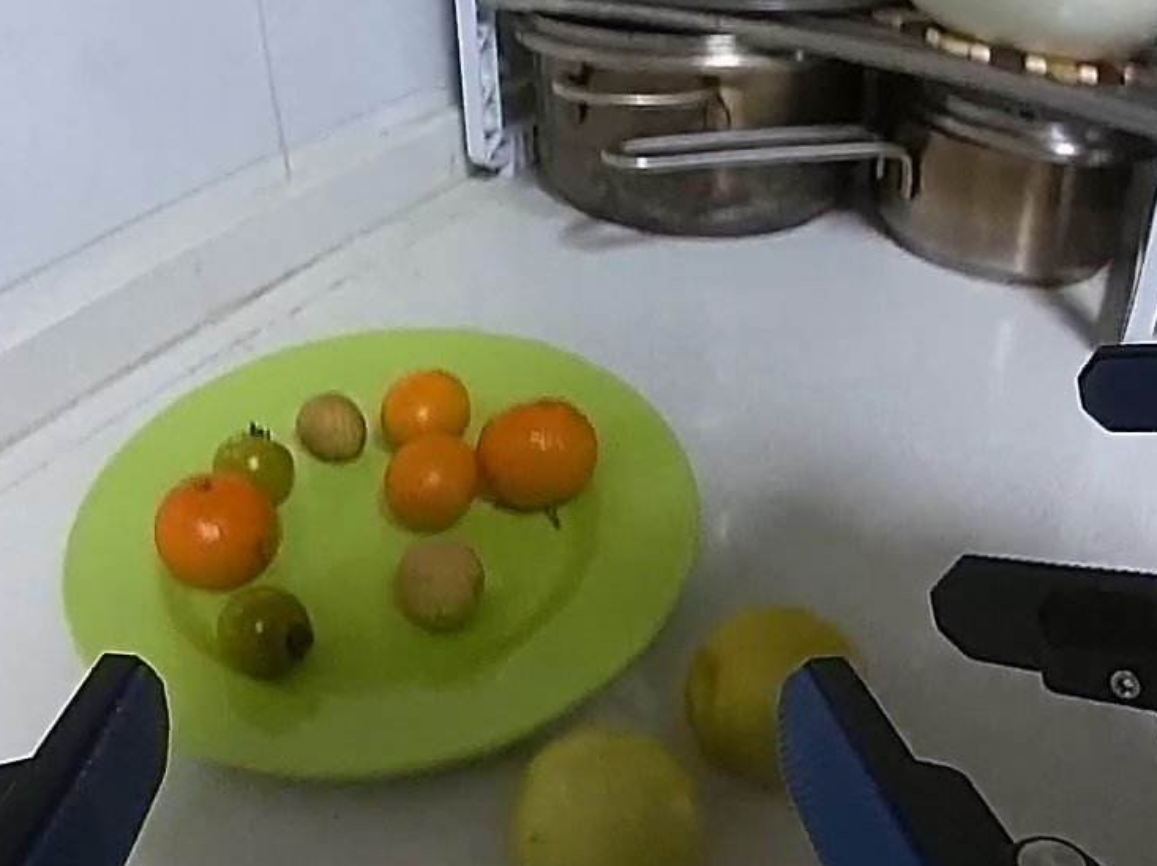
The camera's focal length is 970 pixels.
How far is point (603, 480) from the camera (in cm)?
34.3
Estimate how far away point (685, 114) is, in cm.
46.0
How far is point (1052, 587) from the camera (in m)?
0.12
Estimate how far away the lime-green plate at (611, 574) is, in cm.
32.6
